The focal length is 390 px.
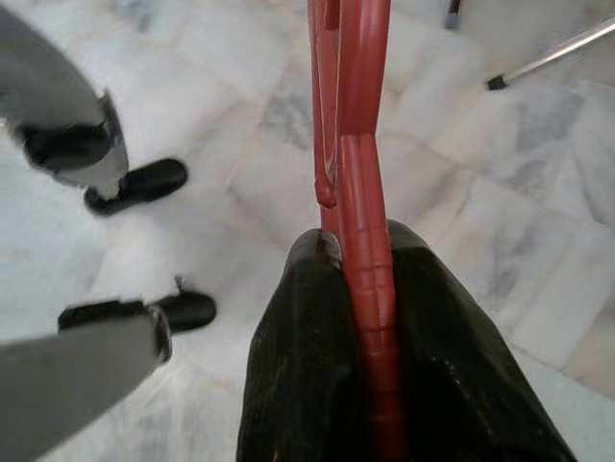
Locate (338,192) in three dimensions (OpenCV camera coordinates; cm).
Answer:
(0.5, -0.6, 6.9)

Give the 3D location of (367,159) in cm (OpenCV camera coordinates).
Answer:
(1.0, -1.2, 6.7)

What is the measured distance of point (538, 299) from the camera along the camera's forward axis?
754 mm

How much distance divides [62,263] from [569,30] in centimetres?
116.8

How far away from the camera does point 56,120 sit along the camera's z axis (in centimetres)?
35.2

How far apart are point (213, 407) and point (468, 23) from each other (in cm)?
94.8

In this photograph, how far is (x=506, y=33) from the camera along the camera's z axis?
863mm

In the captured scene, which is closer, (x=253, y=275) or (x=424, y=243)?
(x=424, y=243)

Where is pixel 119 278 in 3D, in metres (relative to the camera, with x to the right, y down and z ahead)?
(-0.341, 0.092, 0.700)

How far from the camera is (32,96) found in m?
0.310

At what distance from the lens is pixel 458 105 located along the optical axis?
2.701 feet

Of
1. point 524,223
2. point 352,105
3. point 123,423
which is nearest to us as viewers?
point 352,105

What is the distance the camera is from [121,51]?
784 mm

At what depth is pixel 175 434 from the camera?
66.0cm

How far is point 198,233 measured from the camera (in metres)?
0.725

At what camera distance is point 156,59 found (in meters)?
0.785

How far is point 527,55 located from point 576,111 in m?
0.163

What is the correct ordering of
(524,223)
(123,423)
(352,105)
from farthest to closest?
(524,223)
(123,423)
(352,105)

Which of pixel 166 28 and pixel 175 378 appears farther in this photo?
pixel 166 28

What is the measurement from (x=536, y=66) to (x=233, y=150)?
0.630 metres

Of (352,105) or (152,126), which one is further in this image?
(152,126)

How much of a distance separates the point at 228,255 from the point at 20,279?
0.373 meters

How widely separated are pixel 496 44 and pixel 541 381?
0.709m
